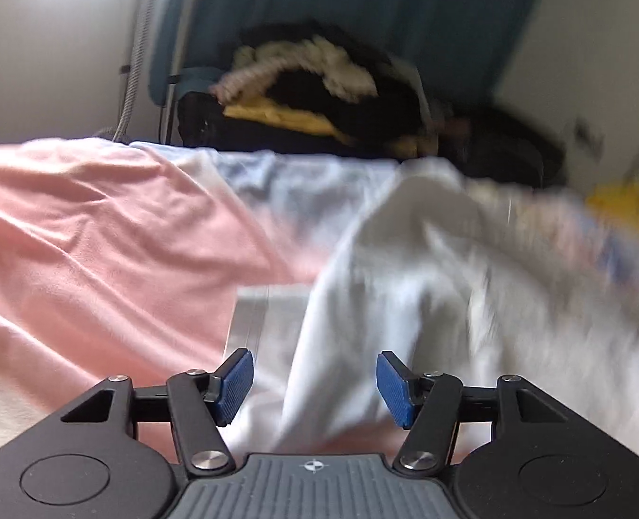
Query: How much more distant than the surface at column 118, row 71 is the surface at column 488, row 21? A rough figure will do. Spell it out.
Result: eighteen centimetres
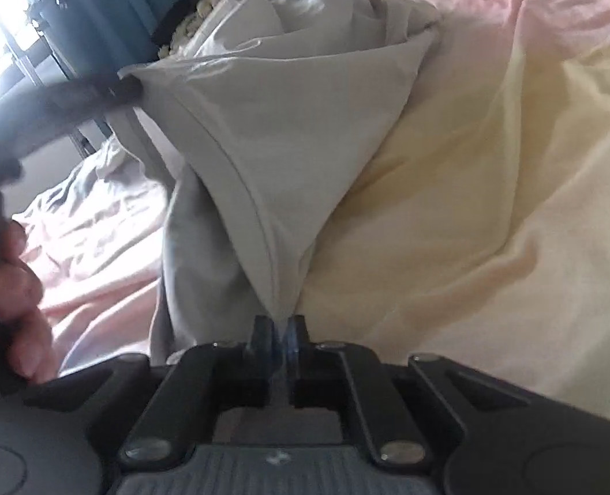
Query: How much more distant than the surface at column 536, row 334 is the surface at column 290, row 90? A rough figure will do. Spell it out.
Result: six centimetres
